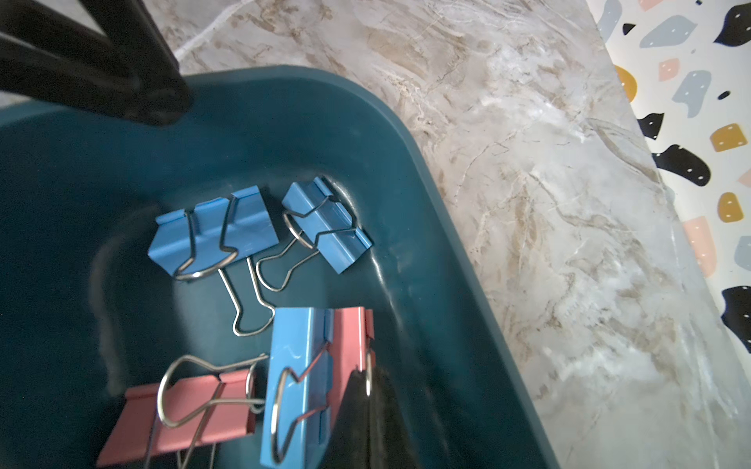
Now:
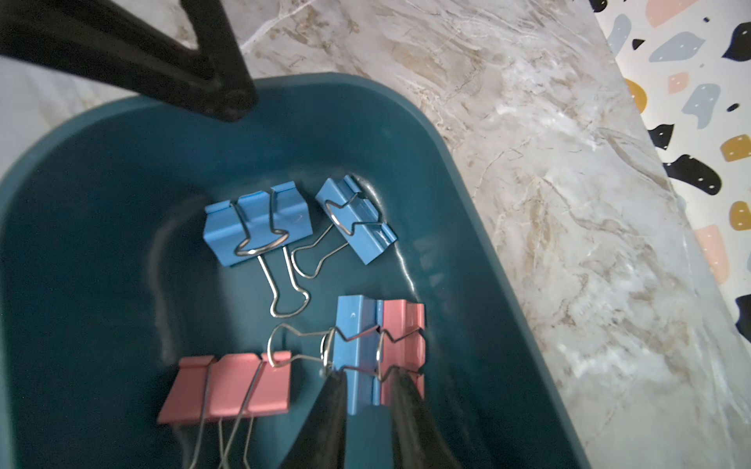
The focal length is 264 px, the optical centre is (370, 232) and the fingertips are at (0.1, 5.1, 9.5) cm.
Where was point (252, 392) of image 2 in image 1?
[206, 420]
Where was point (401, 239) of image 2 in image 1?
[377, 245]
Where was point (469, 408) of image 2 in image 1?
[447, 421]
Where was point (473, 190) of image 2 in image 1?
[455, 188]
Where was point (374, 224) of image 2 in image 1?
[346, 231]
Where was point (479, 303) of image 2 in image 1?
[455, 316]
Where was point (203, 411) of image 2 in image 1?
[150, 447]
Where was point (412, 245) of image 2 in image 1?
[389, 251]
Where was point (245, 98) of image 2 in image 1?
[175, 99]
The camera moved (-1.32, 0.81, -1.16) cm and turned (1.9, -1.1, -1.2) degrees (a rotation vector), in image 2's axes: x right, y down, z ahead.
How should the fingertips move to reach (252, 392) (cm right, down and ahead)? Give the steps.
In image 1: (206, 420)
Lens distortion: small
Without the rotation = (206, 420) rotated by (-1.9, 1.1, 1.2) degrees = (205, 428)
Parallax in x = 205 - 252 = -47 px
Pixels from centre = 205 - 370 = -165 px
Depth = (focal length * move right - pixels from centre * move ahead) / parallax = (264 * (-1.32) - (-165) * (-1.16)) / (-47) = (-348.48 - 191.4) / (-47) = -539.88 / (-47) = 11.5 cm
Right of the camera ≈ -5.2 cm
Down from the camera ≈ 6.5 cm
Offset = (right, down, depth) - fingertips = (-5.2, 6.5, 11.5) - (0.1, 5.1, 9.5) = (-5.3, 1.4, 2.0) cm
Is that point where the fingertips would close? no
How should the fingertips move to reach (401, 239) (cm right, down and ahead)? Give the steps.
In image 1: (377, 245)
Lens distortion: small
Without the rotation = (377, 245) rotated by (-1.9, 1.1, 1.2) degrees = (382, 254)
Parallax in x = 382 - 401 = -19 px
Pixels from centre = 382 - 370 = 12 px
Depth = (focal length * move right - pixels from centre * move ahead) / parallax = (264 * (-1.32) - 12 * (-1.16)) / (-19) = (-348.48 - (-13.92)) / (-19) = -334.56 / (-19) = 17.6 cm
Right of the camera = (x - centre x) * depth / focal length = (401 - 370) * 17.6 / 264 = 2.1 cm
Down from the camera = (y - centre y) * depth / focal length = (239 - 232) * 17.6 / 264 = 0.5 cm
Offset = (right, down, depth) - fingertips = (2.1, 0.5, 17.6) - (0.1, 5.1, 9.5) = (2.0, -4.6, 8.1) cm
Is that point where the fingertips would close? no
